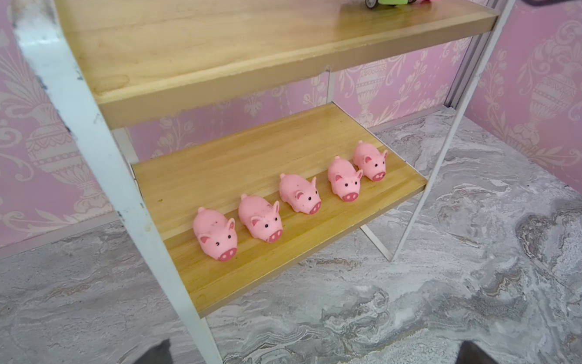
(1) distance from camera to point <68, 238>?
Solution: 47.9cm from the camera.
(2) distance from camera to point <164, 29>?
Solution: 16.4cm from the camera.
(3) distance from camera to point <163, 18>?
Solution: 17.5cm from the camera.
